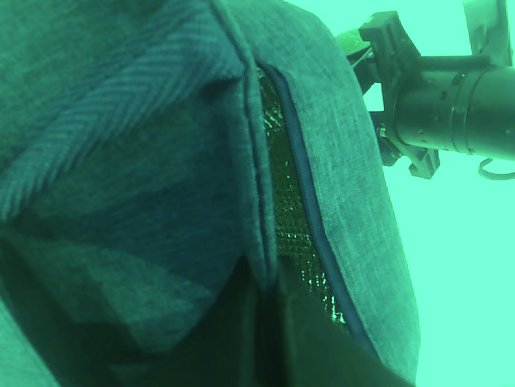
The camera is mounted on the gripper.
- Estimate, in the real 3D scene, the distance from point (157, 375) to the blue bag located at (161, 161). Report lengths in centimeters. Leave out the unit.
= 5.0
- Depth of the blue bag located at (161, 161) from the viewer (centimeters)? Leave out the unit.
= 9.8
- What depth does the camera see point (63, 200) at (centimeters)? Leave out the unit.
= 9.7
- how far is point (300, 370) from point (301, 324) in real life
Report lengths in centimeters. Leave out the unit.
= 1.6
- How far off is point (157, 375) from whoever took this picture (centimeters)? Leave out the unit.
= 6.4
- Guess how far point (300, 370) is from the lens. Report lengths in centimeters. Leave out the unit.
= 6.5
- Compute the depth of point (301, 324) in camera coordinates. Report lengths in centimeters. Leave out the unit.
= 8.1
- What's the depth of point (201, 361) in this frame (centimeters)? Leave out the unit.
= 6.8
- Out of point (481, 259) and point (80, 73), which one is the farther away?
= point (481, 259)
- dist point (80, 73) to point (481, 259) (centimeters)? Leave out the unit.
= 46.1
